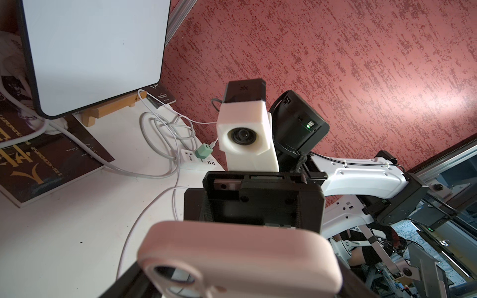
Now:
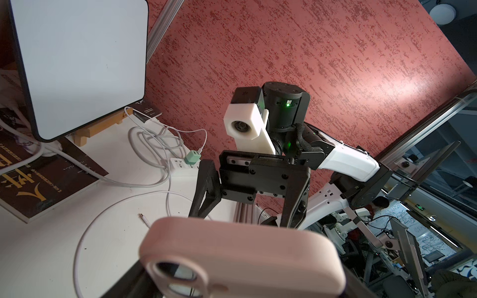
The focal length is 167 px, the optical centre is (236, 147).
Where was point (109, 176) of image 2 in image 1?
[114, 163]
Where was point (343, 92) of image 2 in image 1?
[376, 99]
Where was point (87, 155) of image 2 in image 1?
[94, 138]
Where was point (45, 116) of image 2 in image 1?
[50, 90]
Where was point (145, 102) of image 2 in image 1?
[160, 87]
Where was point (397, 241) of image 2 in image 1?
[417, 270]
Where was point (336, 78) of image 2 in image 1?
[370, 82]
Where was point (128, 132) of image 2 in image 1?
[140, 117]
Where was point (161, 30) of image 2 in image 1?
[184, 12]
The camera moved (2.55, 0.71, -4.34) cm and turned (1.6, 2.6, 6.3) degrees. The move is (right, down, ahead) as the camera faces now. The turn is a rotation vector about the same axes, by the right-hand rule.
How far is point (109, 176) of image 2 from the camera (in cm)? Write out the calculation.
Match in image 1: (114, 163)
Lens distortion: small
With the camera's turn undone = (114, 163) rotated by (-1.6, -2.6, -6.3) degrees = (104, 183)
Disparity in y = 183 - 176 = 7 px, too small to triangulate
Depth ≈ 38.9 cm
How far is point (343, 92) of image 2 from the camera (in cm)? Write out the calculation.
Match in image 1: (376, 99)
Lens distortion: small
With the camera's turn undone = (376, 99) rotated by (-1.6, -2.6, -6.3) degrees = (357, 92)
Disparity in x = 357 - 343 = 14 px
Pixels from centre = 357 - 236 = 121 px
Depth = (focal length * move right - pixels from centre * move ahead) / disparity = (167 * 2.55 - 121 * (-4.34)) / 14 = (425.85 - (-525.14)) / 14 = 950.99 / 14 = 67.9 cm
